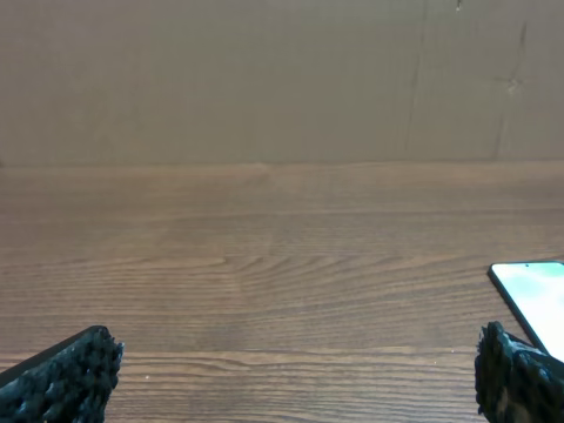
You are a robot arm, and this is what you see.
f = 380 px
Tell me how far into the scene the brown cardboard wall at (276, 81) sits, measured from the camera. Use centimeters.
56.9
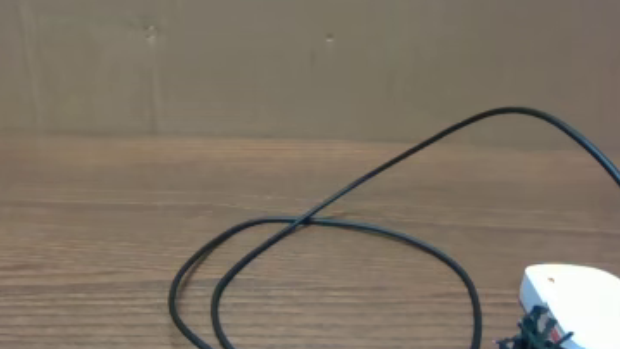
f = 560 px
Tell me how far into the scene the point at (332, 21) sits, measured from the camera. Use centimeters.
58.6
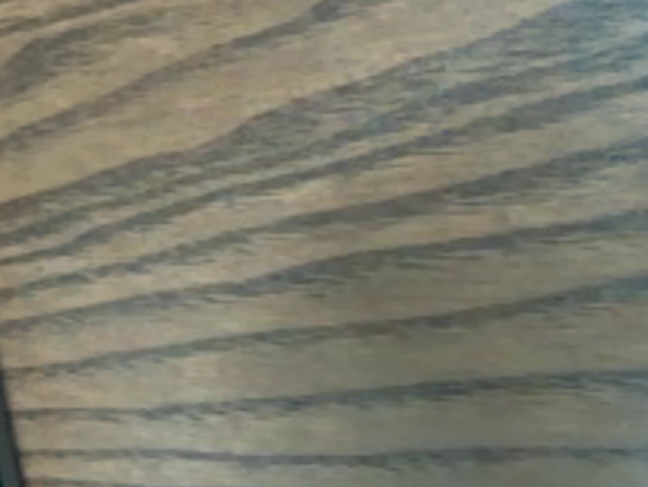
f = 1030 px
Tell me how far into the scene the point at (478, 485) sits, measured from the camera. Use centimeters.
14.7
